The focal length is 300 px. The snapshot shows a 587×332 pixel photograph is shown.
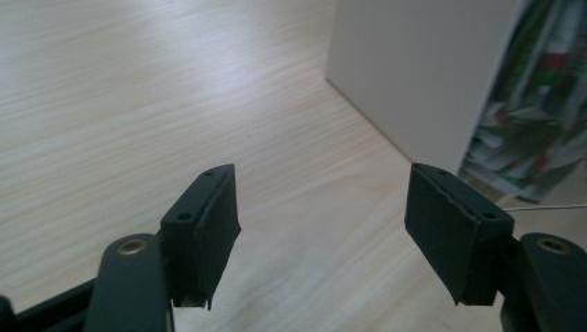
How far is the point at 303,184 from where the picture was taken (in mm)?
175

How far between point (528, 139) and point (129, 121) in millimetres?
226

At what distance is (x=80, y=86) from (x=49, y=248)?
0.12 metres

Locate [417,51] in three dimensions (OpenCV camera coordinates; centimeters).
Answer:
(6.3, -5.8, 15.1)

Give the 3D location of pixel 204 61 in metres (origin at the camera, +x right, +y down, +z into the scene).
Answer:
(-0.070, -0.082, 0.236)

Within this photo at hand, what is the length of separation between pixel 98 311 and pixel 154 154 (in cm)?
14.3

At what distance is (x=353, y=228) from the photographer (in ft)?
0.53

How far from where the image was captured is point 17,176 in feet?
0.53

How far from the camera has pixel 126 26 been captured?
0.843ft

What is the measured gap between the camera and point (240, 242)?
151 millimetres

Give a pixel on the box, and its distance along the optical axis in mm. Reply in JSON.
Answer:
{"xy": [414, 76], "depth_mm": 159}

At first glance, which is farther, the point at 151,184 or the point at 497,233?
the point at 151,184

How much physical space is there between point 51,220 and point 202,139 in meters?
0.09

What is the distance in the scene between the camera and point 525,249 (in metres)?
0.06

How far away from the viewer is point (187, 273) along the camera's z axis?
69mm

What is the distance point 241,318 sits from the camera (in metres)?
0.13

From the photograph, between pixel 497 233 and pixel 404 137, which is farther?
pixel 404 137

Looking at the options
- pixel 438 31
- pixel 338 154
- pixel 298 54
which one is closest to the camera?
pixel 438 31
